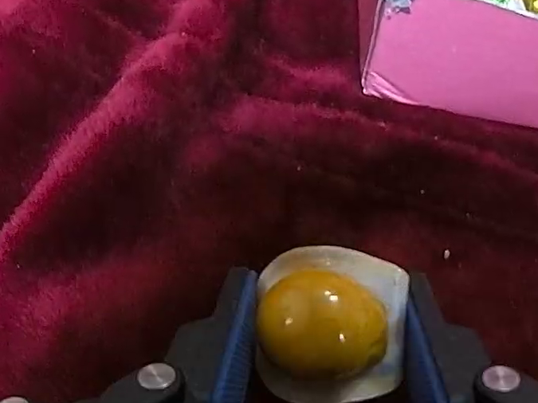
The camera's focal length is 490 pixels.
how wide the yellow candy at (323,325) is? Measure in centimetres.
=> It's about 2.8 cm across.
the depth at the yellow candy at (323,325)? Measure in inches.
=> That's 3.8 in.
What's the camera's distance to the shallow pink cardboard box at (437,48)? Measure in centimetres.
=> About 14.8 cm from the camera.
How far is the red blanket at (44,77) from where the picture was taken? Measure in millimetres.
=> It's roughly 134 mm from the lens.
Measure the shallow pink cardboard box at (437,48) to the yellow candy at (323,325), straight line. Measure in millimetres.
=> 94 mm
